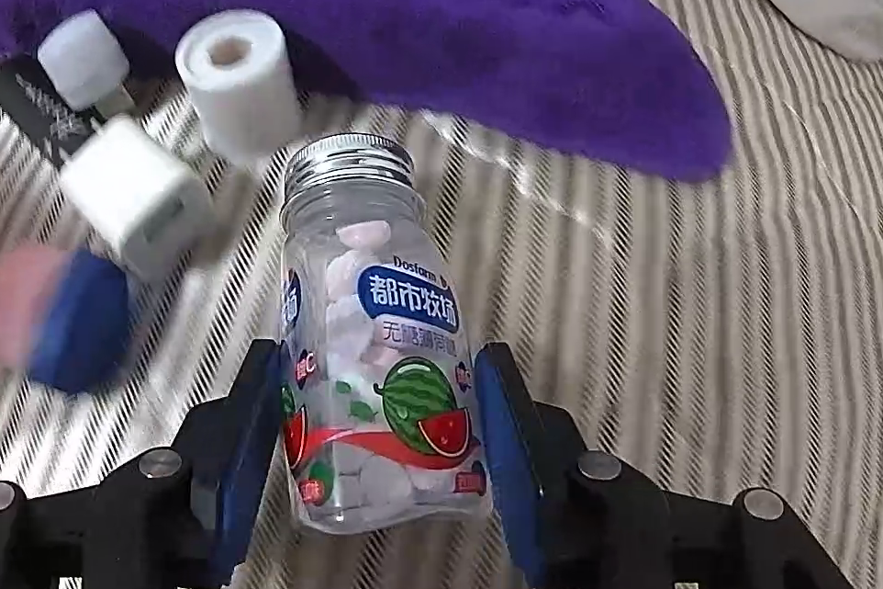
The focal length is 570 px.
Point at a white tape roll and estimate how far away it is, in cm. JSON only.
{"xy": [233, 67], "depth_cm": 13.4}
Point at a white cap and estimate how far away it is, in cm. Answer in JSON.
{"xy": [81, 54], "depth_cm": 14.1}
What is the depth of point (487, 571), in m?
0.101
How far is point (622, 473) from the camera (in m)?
0.069
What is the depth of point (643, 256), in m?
0.139
